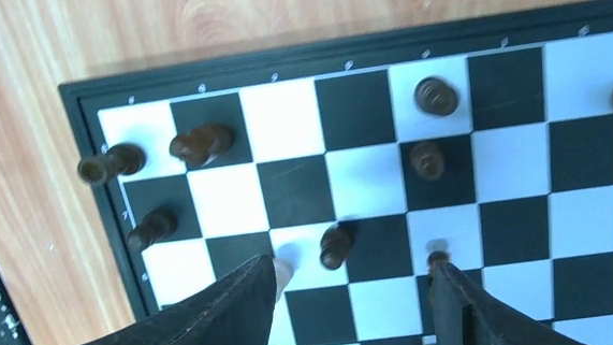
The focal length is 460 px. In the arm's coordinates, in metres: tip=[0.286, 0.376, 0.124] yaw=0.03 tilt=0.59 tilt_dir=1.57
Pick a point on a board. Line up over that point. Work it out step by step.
Board: at (572, 209)
Going straight down, the gripper lands at: (357, 200)
Gap right in the picture ≈ 0.108 m
Gap up in the picture ≈ -0.006 m
Picture right, in the arm's axes = (cos(yaw), sin(yaw)) = (cos(0.03), sin(0.03)) = (1.000, 0.030)
Picture up, in the arm's axes = (-sin(yaw), cos(yaw)) = (-0.030, 1.000)
Move = gap right × picture right + gap up × picture up = 0.108 × (1.000, 0.030) + (-0.006) × (-0.030, 1.000) = (0.108, -0.003) m
Goal = tip + move = (0.286, 0.376) + (0.108, -0.003) = (0.394, 0.373) m
Length of the move = √(0.108² + (-0.003)²) = 0.108 m
Lined up before moving (within 0.02 m)? 0.108 ≥ 0.02, so no
